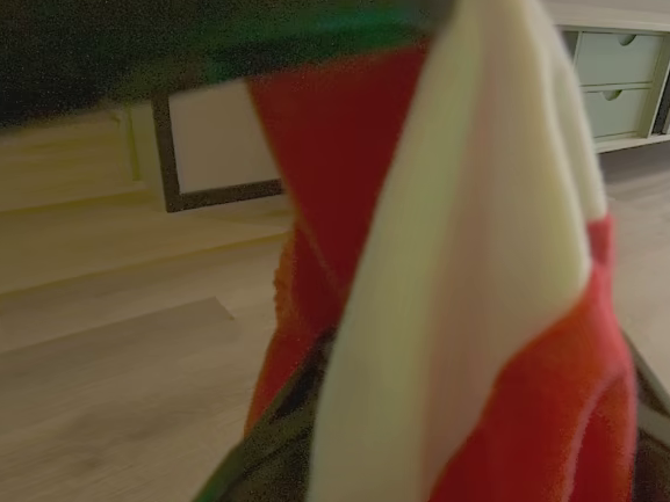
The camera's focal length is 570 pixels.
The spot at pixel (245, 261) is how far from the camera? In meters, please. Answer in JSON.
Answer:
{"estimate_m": 1.269}
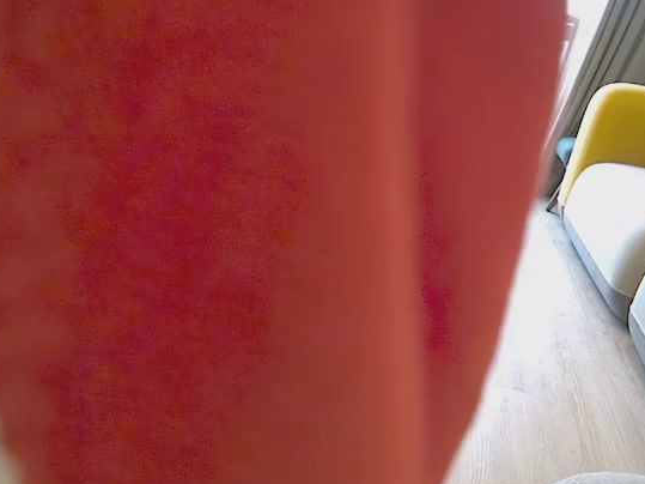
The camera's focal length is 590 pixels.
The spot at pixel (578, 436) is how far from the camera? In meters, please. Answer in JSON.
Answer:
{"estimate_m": 1.165}
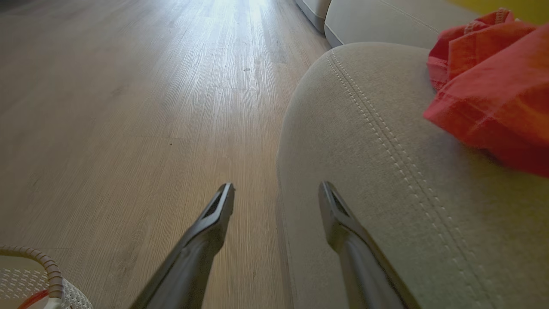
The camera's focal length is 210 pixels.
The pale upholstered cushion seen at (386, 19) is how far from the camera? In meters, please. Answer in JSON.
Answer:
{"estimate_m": 0.738}
